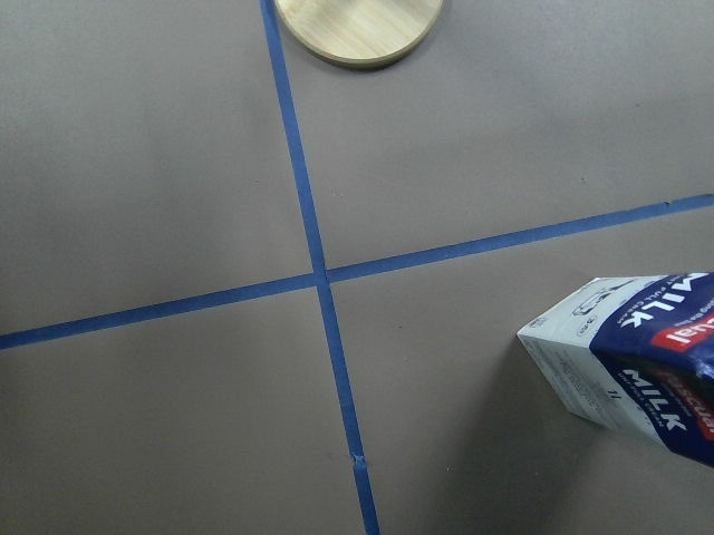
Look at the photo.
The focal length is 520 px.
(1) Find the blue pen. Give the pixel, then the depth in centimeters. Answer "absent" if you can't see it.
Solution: absent
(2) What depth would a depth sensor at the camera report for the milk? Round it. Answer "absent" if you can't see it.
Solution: approximately 23 cm
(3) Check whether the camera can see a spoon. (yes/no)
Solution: no
